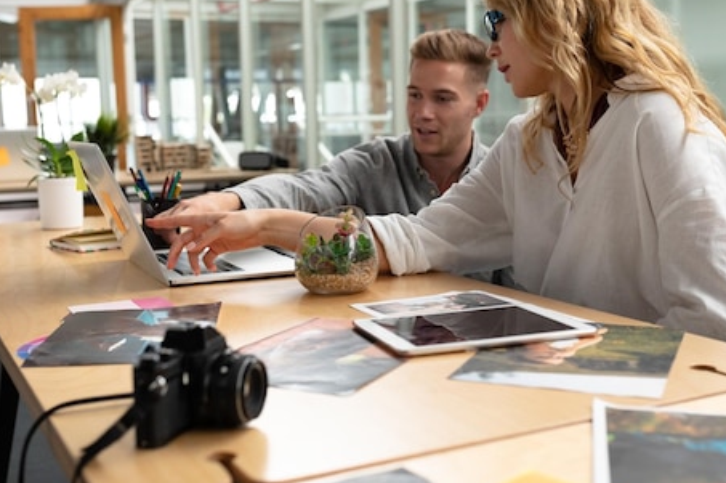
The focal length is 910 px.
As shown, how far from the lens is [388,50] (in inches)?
217

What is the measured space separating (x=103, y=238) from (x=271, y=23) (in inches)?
202

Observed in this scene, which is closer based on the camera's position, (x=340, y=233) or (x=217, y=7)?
(x=340, y=233)

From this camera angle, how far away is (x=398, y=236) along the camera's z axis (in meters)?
1.69

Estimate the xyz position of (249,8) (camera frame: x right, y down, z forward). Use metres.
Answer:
(-0.91, -1.85, 7.21)

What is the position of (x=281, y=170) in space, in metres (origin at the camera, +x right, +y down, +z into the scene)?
(-0.50, -0.43, 5.49)

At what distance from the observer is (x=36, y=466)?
277 centimetres

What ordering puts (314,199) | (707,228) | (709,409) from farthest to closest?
(314,199)
(707,228)
(709,409)

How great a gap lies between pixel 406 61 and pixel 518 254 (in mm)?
3563

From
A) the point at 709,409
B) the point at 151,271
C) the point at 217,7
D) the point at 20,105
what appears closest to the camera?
the point at 709,409

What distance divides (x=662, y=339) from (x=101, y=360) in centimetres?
70

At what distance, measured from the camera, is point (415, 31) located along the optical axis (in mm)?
5259

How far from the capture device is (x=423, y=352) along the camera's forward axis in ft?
3.61

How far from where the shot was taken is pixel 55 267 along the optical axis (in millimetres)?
1888

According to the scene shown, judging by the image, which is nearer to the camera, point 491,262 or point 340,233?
point 340,233

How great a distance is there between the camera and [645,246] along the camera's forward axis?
57.7 inches

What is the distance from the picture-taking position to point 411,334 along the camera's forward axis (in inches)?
46.5

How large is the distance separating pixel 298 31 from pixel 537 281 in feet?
17.4

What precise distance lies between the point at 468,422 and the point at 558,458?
11cm

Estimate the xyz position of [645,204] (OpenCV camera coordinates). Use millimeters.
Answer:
(447, -58, 1454)

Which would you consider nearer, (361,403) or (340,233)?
(361,403)

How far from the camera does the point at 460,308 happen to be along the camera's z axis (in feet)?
4.44

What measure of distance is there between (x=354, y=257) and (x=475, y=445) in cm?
70
